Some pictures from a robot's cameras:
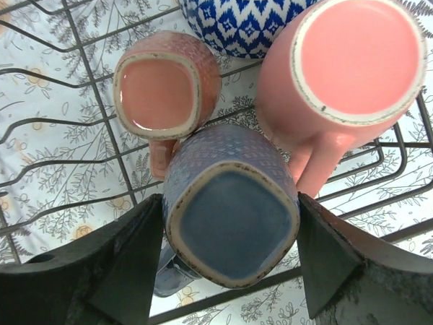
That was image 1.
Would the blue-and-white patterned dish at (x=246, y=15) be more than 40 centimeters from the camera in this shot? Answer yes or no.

no

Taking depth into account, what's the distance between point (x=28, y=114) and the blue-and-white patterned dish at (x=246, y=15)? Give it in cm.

20.8

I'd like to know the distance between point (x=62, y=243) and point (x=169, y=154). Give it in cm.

17.2

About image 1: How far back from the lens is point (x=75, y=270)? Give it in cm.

6.7

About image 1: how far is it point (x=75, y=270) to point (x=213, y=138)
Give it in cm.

8.2

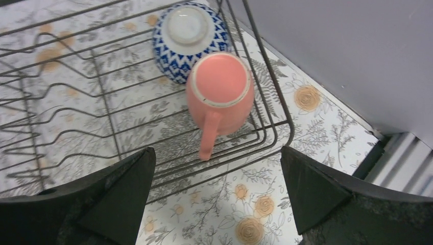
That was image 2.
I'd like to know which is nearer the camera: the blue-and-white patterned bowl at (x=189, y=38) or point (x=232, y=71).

point (x=232, y=71)

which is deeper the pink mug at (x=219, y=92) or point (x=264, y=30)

point (x=264, y=30)

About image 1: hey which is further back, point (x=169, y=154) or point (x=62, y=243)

point (x=62, y=243)

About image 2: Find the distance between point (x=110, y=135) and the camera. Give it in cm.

32.8

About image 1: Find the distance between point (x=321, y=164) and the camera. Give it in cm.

14.9

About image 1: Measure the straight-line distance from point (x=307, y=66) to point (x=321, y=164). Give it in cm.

4.8

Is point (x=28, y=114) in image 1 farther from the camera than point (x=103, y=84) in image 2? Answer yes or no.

no

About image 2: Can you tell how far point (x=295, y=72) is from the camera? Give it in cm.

34.7

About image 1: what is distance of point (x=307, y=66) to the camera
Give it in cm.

13.0

